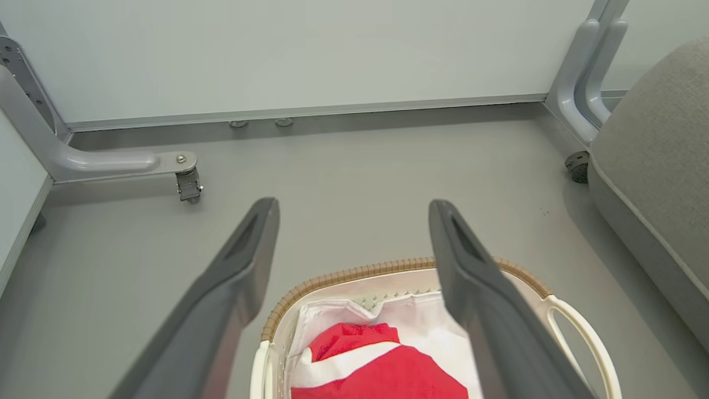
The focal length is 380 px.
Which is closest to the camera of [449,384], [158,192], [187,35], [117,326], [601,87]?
[449,384]

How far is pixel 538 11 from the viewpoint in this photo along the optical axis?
2.094 feet

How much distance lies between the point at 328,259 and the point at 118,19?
1.520 feet

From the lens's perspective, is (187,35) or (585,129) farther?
(585,129)

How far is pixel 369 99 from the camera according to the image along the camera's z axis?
70.3cm

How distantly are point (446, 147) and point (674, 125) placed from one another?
1.203 ft

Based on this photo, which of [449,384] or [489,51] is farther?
[489,51]

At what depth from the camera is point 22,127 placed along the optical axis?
46.0cm

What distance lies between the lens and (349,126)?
0.79 m

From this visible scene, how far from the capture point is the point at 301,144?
73.8cm

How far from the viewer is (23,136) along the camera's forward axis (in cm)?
47.0

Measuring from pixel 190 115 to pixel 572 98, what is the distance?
0.73 meters

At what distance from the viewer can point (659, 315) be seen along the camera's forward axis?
0.54 m

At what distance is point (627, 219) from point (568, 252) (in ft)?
0.32

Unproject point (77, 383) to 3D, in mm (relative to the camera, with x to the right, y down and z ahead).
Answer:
(-329, 220, 431)

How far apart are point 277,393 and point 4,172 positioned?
432 mm

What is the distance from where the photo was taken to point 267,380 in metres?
0.32

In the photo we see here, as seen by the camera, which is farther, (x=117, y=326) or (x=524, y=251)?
(x=524, y=251)

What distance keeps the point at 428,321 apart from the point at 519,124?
55.9 centimetres

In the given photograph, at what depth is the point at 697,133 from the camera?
1.404ft

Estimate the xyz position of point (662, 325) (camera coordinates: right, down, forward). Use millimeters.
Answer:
(433, 177, 528)

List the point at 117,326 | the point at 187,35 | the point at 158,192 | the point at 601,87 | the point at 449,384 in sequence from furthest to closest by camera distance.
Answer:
the point at 601,87 > the point at 158,192 > the point at 187,35 > the point at 117,326 > the point at 449,384

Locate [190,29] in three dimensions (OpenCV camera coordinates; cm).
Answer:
(-24.5, -25.5, 54.5)
